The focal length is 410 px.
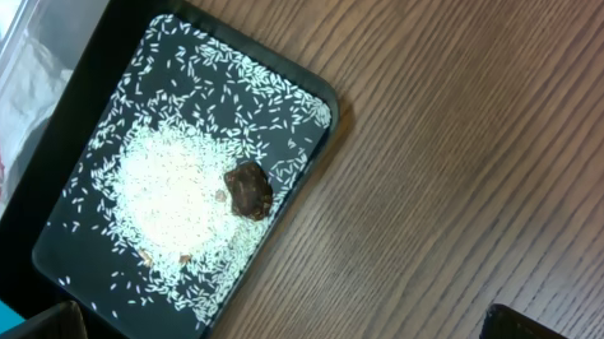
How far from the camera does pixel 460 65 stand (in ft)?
0.97

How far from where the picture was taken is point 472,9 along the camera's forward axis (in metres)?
0.29

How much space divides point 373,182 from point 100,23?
0.758ft

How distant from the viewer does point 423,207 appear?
30.2 centimetres

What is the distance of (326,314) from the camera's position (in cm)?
31.5

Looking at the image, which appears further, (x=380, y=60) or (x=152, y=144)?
(x=152, y=144)

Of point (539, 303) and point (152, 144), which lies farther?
point (152, 144)

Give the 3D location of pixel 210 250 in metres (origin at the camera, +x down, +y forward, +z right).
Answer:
(0.064, 0.323, -0.072)

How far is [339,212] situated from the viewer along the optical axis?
1.021ft

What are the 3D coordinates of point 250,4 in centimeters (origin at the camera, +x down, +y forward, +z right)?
(-12.7, 31.7, -4.0)

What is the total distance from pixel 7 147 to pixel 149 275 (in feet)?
0.48

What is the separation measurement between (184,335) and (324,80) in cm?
23.0

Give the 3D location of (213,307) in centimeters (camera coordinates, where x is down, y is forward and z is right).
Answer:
(11.1, 32.5, -7.1)

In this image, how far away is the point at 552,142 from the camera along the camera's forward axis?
0.947 feet

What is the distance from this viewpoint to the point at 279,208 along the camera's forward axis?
1.031ft

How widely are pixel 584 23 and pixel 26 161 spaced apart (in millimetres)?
412

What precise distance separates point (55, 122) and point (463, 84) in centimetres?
30.1

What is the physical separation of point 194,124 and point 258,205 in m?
0.08

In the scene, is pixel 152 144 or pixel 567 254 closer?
pixel 567 254

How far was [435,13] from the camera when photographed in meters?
0.30

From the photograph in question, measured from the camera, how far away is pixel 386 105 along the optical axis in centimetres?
30.4
